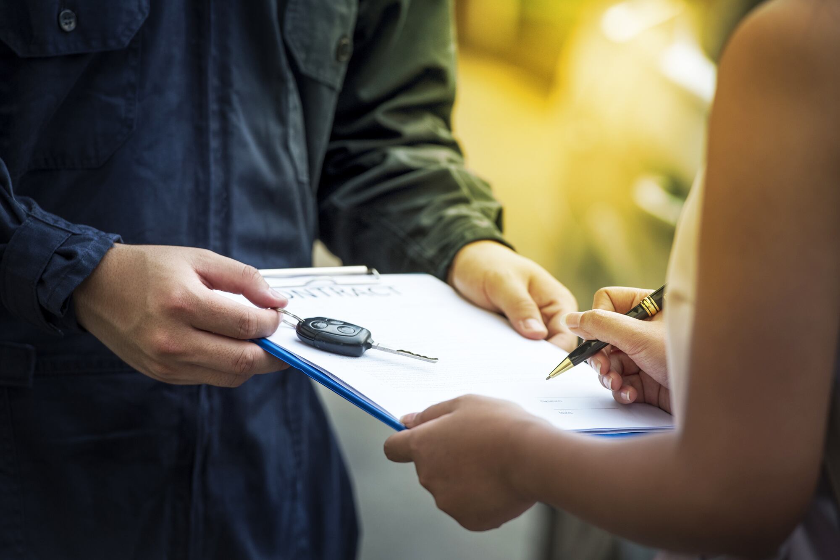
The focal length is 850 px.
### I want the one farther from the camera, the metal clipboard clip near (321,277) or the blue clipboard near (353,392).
The metal clipboard clip.

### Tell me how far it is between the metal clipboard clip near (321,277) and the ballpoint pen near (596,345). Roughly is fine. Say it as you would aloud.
Two hundred thirty millimetres.

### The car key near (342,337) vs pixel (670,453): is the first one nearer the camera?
Nope.

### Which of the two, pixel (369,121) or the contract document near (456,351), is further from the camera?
Pixel (369,121).

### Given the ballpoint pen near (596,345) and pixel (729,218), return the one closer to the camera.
Pixel (729,218).

